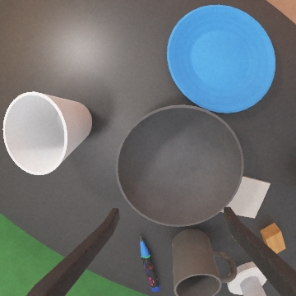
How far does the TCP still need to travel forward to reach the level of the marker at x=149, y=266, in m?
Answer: 0.137
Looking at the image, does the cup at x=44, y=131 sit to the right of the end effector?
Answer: no
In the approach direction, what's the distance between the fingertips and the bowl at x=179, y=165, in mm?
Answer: 147
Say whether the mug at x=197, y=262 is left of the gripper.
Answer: no
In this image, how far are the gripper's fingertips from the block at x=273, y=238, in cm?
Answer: 25.8
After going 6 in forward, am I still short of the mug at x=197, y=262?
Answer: no
